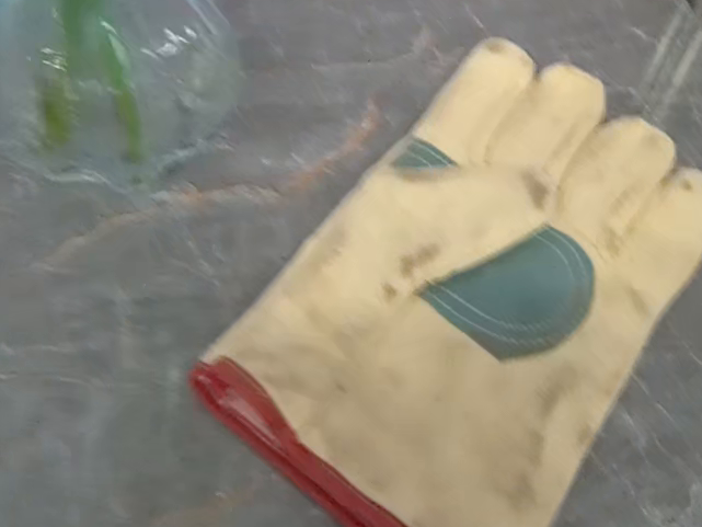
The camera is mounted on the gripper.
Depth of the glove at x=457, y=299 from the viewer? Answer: I'd say 28.5 centimetres.
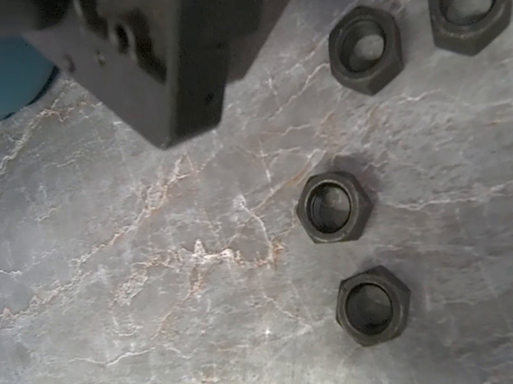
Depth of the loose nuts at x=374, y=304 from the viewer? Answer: I'd say 12.8 centimetres.
